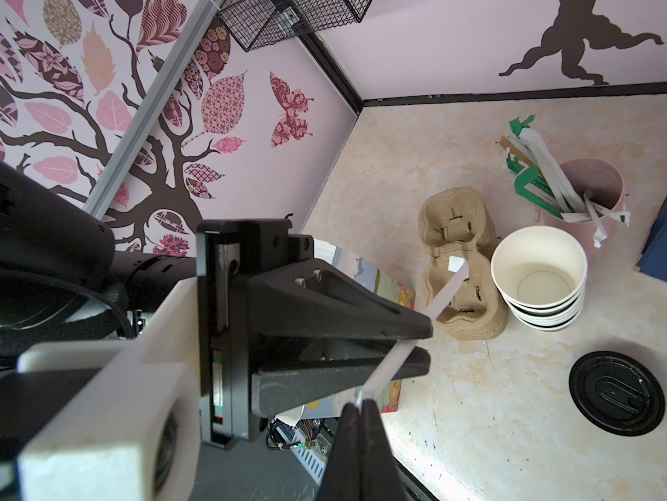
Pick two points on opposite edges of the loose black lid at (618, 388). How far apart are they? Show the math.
Real span ≈ 8.8 cm
Edges: (599, 427), (634, 360)
Span in pixels = √((634 − 599)² + (427 − 360)²) = 76 px
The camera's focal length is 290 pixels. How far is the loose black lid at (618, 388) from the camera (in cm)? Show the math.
Distance from the camera = focal length × real span / span in pixels = 290 × 8.8 / 76 = 33.6 cm
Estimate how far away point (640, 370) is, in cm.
35.4
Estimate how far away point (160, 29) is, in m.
0.585
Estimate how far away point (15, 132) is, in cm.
49.0
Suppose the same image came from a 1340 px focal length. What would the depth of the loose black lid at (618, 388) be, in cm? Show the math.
Distance from the camera = focal length × real span / span in pixels = 1340 × 8.8 / 76 = 155.2 cm
